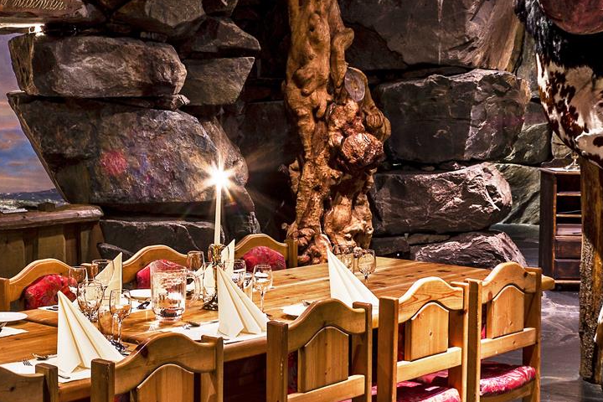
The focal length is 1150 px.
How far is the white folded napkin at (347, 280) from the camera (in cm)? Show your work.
Opposite edges: (326, 254), (377, 307)
Physical span ≈ 24.2 cm
Span in pixels = √((377 - 326)² + (307 - 254)²) = 74 px
Depth = focal length · physical span / span in pixels = 1150 · 24.2 / 74 = 376.1 cm
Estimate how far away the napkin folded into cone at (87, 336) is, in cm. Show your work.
Opposite edges: (59, 291), (120, 359)
Physical span ≈ 24.0 cm
Span in pixels = √((120 - 59)² + (359 - 291)²) = 91 px
Depth = focal length · physical span / span in pixels = 1150 · 24.0 / 91 = 303.3 cm
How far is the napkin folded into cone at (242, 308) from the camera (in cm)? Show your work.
Opposite edges: (223, 268), (223, 337)
Physical span ≈ 20.8 cm
Span in pixels = 337 - 268 = 69 px
Depth = focal length · physical span / span in pixels = 1150 · 20.8 / 69 = 346.7 cm
